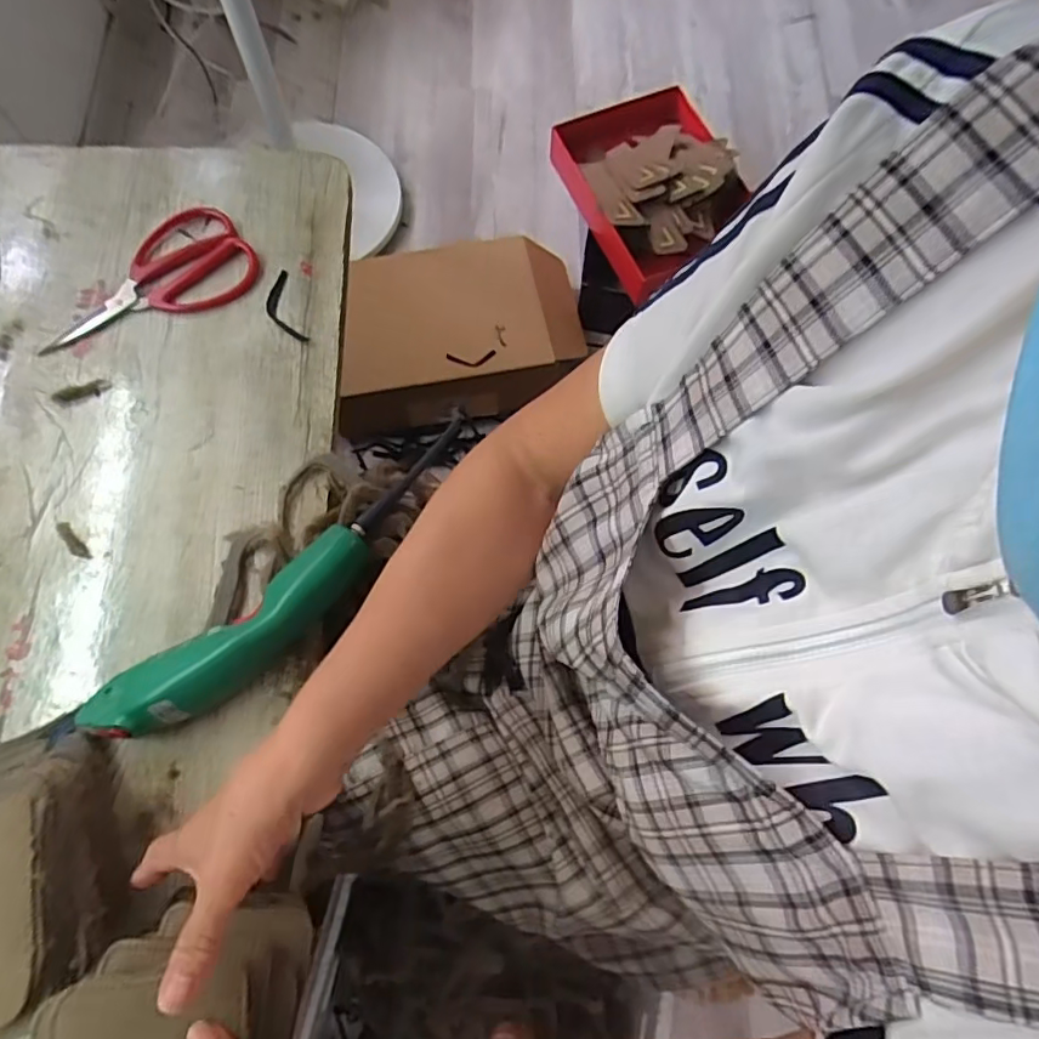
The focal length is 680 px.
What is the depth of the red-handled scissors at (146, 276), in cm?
58.7
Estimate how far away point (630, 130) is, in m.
1.020
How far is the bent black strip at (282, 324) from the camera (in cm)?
58.1
